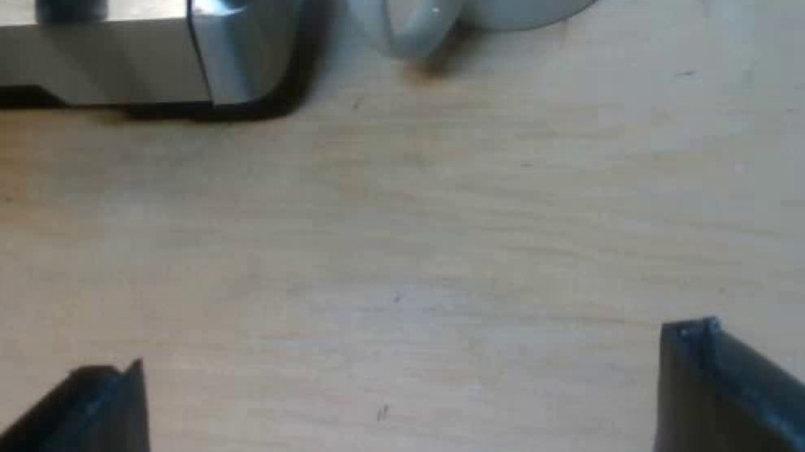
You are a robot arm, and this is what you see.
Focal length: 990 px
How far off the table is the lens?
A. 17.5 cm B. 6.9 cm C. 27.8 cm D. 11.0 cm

C. 27.8 cm

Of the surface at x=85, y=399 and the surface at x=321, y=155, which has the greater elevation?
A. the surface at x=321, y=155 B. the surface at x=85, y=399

B. the surface at x=85, y=399

